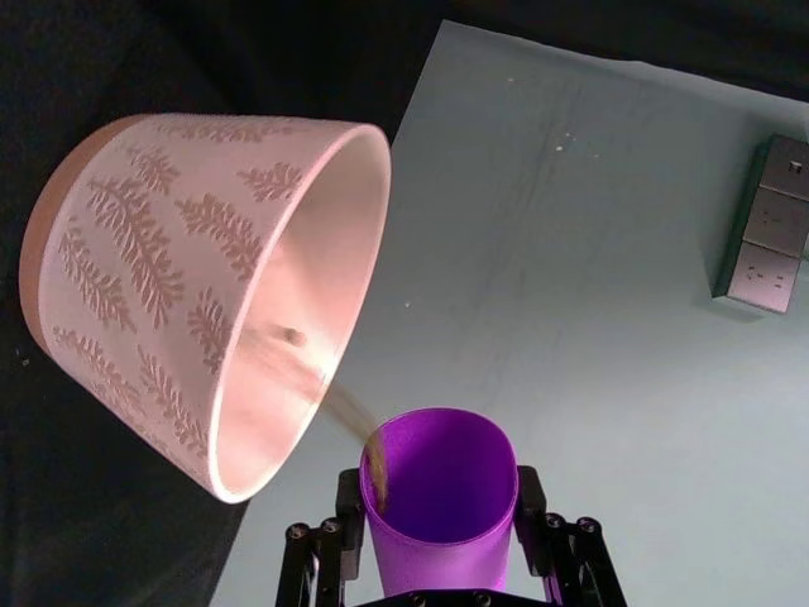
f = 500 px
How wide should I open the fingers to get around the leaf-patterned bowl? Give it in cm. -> 13.4 centimetres
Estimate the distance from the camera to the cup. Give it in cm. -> 17.5 centimetres
